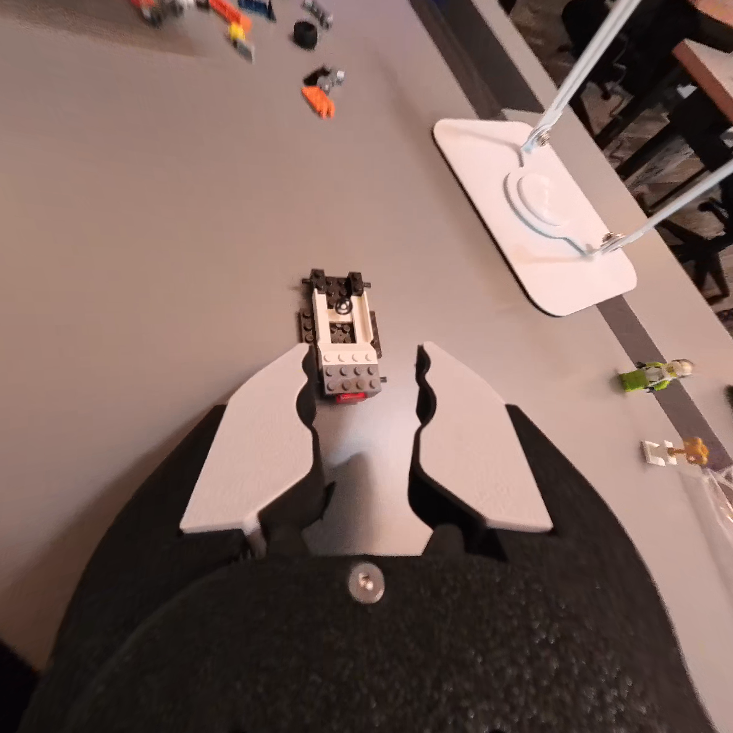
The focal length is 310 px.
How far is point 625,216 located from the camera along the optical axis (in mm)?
368

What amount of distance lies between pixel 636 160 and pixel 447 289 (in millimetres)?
1886

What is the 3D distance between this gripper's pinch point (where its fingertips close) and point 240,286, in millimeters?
92

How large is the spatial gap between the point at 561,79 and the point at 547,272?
3.148m

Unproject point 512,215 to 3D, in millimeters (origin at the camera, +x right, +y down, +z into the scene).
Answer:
(137, -141, 289)

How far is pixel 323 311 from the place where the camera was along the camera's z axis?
181mm

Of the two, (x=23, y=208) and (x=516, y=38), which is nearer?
(x=23, y=208)

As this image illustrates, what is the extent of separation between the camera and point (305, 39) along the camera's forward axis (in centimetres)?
26.9

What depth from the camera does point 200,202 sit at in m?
0.192

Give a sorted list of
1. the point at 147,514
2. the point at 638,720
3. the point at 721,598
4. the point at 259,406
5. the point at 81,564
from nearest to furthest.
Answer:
the point at 638,720, the point at 147,514, the point at 259,406, the point at 81,564, the point at 721,598

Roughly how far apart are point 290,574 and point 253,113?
0.298m

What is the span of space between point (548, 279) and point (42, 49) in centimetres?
39.0

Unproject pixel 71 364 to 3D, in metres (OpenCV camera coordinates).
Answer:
(-0.136, -0.001, 0.142)

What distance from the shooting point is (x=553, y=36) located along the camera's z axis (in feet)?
8.472

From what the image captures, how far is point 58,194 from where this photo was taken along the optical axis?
0.543 ft

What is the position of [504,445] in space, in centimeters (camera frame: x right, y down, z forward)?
(3.6, 2.0, 7.9)

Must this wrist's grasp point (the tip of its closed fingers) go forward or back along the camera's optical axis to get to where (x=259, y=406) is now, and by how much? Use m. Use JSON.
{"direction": "back", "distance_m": 0.053}

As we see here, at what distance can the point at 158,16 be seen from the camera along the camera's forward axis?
0.228 meters

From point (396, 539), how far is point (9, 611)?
15.2 centimetres

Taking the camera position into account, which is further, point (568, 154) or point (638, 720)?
point (568, 154)

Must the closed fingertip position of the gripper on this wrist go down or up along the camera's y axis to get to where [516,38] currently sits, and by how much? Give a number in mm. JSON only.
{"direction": "up", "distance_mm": 469}

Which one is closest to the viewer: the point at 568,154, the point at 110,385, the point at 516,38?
the point at 110,385

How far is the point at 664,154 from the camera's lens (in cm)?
152.1

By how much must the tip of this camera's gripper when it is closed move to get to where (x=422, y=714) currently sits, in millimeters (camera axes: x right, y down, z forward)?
(7, 51, -107)

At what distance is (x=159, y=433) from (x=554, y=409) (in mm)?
251

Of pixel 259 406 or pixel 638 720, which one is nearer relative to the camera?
pixel 638 720

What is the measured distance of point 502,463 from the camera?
0.074m
